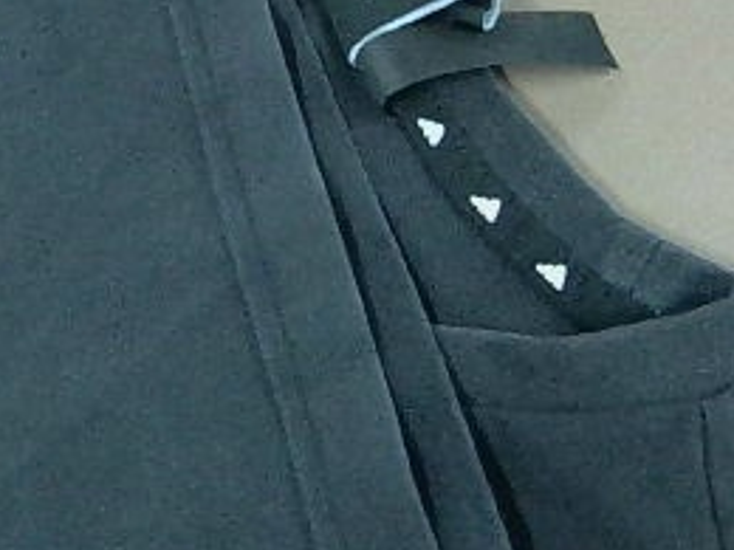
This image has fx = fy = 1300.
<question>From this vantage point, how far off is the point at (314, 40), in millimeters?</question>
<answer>287</answer>
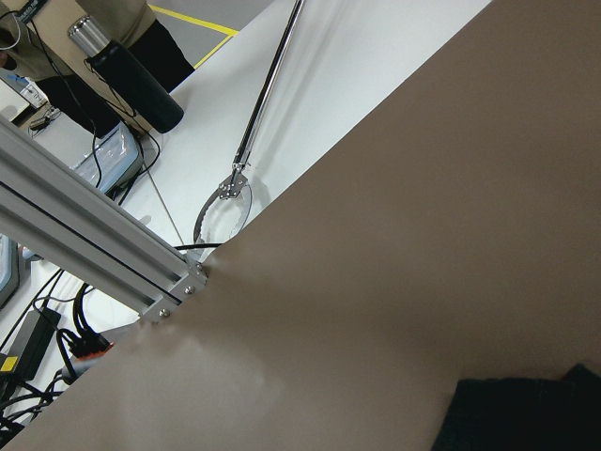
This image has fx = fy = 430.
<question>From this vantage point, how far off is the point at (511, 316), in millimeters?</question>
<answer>263</answer>
